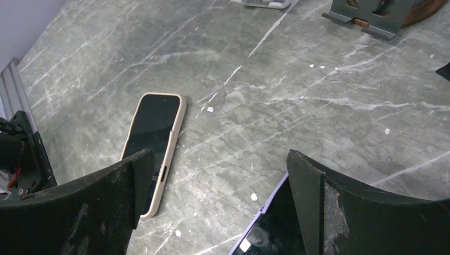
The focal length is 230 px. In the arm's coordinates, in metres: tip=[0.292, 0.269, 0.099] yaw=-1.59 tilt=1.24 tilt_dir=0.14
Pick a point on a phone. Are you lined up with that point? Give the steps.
Phone: at (154, 132)
Spot straight below the gripper: (261, 173)
Offset right in the image ≈ -0.132 m
Offset up in the image ≈ 0.055 m
Image right, in the arm's axes = (cos(yaw), sin(yaw)) = (cos(-1.59), sin(-1.59)) = (-0.019, -1.000)
Image up, in the arm's axes = (-sin(yaw), cos(yaw)) = (1.000, -0.019)
Move = offset right × image right + offset up × image up = -0.132 × (-0.019, -1.000) + 0.055 × (1.000, -0.019) = (0.058, 0.131) m
Target = tip + move = (0.292, 0.269) + (0.058, 0.131) = (0.350, 0.400) m
Distance to move = √(0.058² + 0.131²) = 0.143 m
Lined up (within 0.02 m)? 0.143 ≥ 0.02, so no
